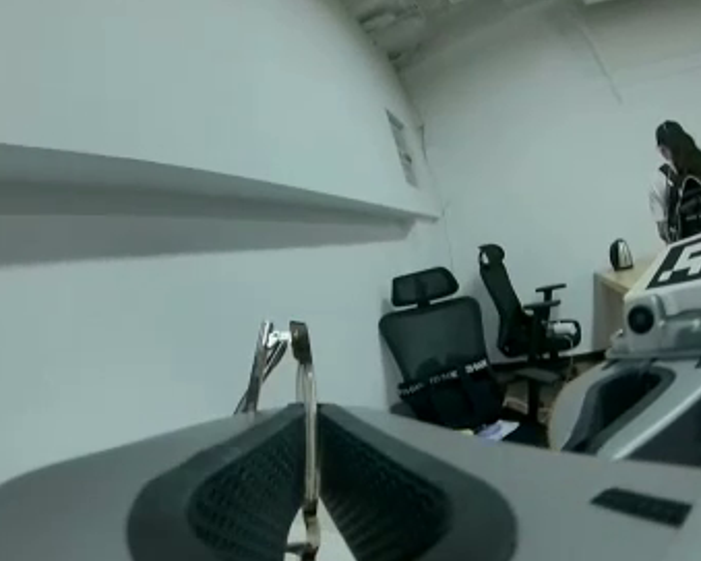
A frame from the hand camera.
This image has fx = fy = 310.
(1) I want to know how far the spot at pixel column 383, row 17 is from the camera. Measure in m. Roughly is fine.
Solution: Around 1.98 m.
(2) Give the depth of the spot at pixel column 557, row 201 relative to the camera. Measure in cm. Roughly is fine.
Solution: It's about 226 cm away.
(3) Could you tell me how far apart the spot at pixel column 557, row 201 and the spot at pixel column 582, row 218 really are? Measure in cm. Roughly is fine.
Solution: approx 23 cm
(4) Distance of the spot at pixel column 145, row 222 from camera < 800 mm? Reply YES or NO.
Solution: YES
